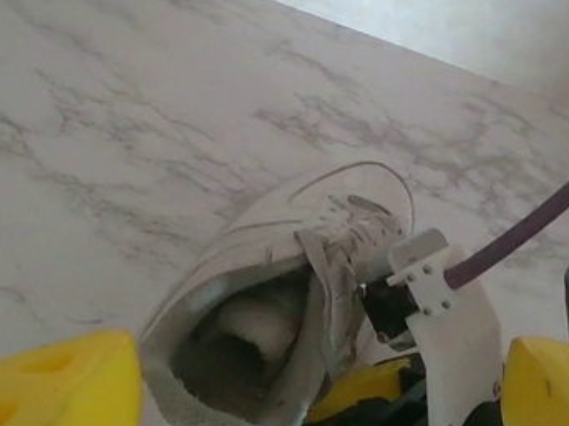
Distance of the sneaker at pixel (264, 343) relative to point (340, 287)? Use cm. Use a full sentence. The sneaker at pixel (264, 343) lies at a distance from point (340, 287) of about 4 cm.
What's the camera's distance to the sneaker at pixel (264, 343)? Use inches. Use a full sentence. The sneaker at pixel (264, 343) sits 11 in from the camera.
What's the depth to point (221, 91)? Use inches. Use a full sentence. Measured from the camera, point (221, 91) is 19 in away.
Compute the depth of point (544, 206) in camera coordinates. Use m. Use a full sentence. Point (544, 206) has a depth from the camera of 0.22 m.
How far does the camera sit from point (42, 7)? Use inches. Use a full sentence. Looking through the camera, point (42, 7) is about 18 in away.
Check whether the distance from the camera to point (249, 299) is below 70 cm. yes
